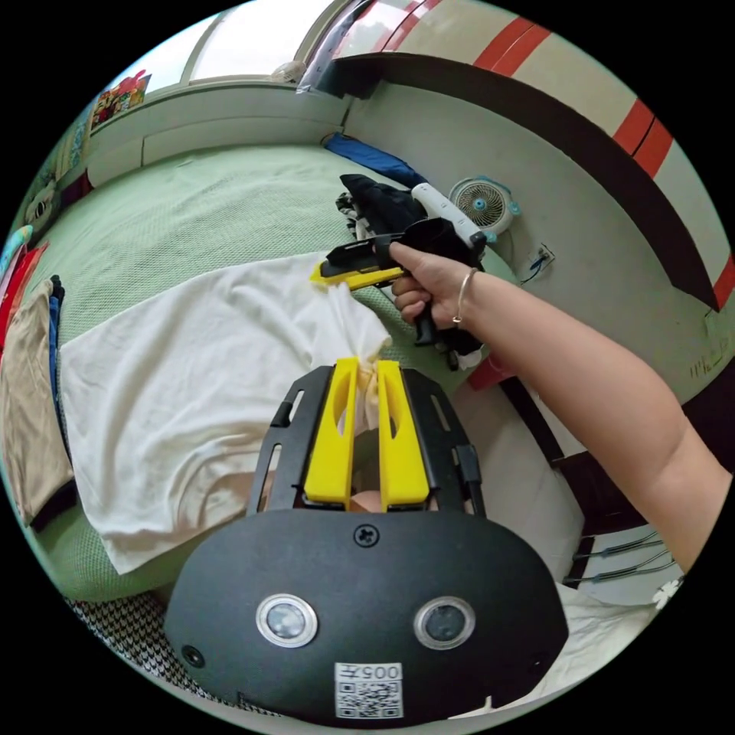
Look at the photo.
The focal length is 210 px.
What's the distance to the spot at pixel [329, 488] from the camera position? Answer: 6.4cm
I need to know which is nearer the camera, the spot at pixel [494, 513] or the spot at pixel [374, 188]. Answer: The spot at pixel [374, 188]
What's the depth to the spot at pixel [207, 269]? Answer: 24.7cm
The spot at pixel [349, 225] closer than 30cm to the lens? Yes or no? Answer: No
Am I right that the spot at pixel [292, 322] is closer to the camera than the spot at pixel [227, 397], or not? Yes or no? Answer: No
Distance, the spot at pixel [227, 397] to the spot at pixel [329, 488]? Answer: 19.2cm
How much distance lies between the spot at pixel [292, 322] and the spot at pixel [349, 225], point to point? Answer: 28.8cm
